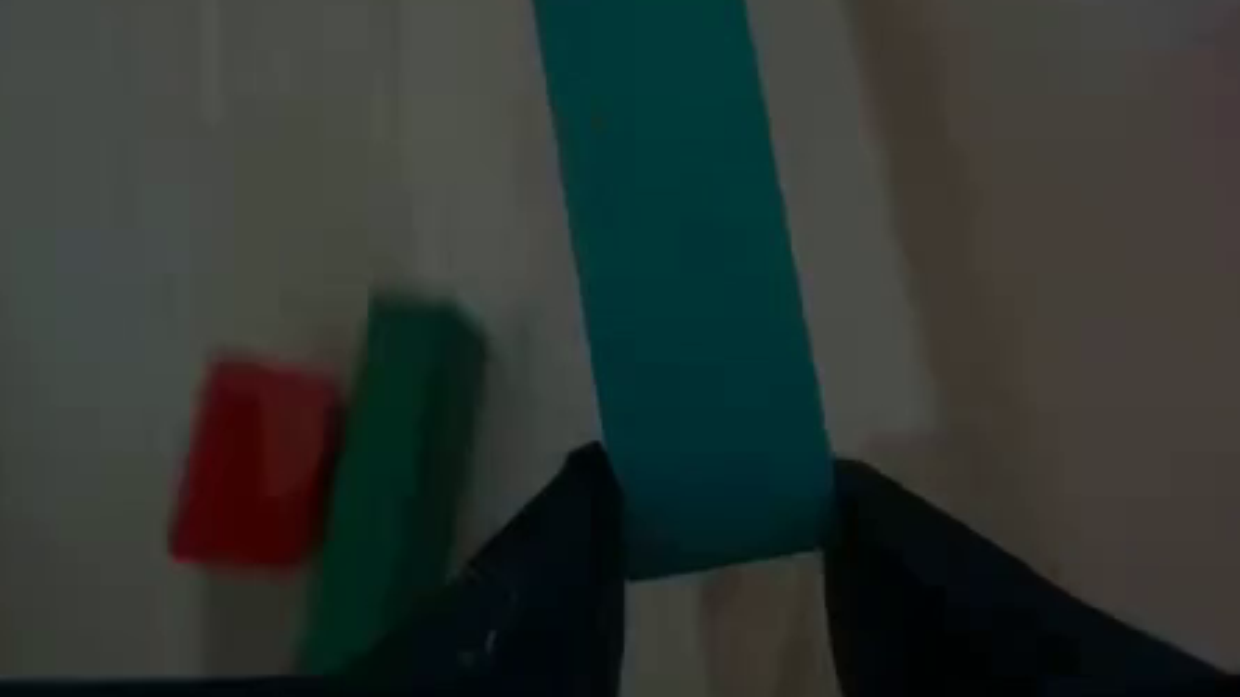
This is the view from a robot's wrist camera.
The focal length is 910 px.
Operator: Is the red block located at (254, 466) too broad to fit between fingers with a 4 cm opening?
Robot: No
Operator: Which horizontal direction in the frame leads the long teal block located at (678, 246) to the green bar located at (391, 480)?
Robot: left
Operator: hey, quick one: which side does the red block located at (254, 466) need to scoot toward to be centred horizontally in the picture?
Robot: right
Operator: If you start at the long teal block located at (678, 246) and move toward the red block located at (254, 466) in the picture, do you go down or up?
Robot: down
Operator: Regarding the picture, is the long teal block located at (678, 246) down or up from the green bar located at (391, 480)?
Robot: up
